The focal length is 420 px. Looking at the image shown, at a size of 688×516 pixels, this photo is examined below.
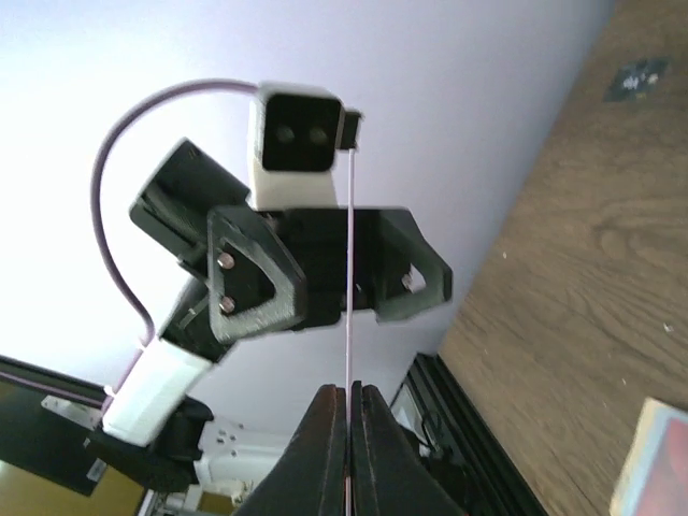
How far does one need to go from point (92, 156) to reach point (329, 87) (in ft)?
1.281

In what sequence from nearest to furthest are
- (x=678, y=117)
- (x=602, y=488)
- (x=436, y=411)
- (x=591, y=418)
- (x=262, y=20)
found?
(x=602, y=488) < (x=591, y=418) < (x=678, y=117) < (x=262, y=20) < (x=436, y=411)

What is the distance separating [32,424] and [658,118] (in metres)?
1.095

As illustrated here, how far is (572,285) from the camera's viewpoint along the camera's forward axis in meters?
0.496

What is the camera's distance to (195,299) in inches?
12.88

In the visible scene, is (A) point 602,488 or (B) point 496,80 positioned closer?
(A) point 602,488

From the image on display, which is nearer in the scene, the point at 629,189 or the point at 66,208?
the point at 629,189

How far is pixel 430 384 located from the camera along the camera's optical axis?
0.725 metres

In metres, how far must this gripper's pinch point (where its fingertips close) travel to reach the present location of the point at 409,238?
0.121

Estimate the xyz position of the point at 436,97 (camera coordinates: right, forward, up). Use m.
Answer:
(0.160, 0.703, 0.271)

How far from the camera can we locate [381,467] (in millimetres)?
60

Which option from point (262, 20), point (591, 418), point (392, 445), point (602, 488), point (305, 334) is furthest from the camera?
point (305, 334)

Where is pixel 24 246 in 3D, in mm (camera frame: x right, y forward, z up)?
(-524, 684, 19)

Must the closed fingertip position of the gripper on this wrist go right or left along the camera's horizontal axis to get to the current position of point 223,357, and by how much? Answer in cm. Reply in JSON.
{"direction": "left", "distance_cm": 10.5}

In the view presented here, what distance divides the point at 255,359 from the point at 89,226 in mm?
372

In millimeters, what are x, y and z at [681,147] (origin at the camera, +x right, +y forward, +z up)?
(348, 426, 113)

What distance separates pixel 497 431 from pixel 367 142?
483 millimetres

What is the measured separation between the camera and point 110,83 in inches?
24.34

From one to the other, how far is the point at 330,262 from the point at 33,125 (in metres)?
0.629

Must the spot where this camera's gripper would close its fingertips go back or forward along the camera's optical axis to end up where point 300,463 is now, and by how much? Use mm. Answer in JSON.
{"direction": "back", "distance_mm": 35}

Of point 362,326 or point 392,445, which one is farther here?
point 362,326

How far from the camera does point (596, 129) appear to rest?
564mm

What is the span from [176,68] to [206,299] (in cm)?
45.5

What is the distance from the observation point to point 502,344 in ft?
1.906

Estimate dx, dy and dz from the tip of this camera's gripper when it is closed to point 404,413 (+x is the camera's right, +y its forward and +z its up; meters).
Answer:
(0.115, 0.682, -0.254)

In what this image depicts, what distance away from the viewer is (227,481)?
46.8 cm

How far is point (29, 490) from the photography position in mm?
712
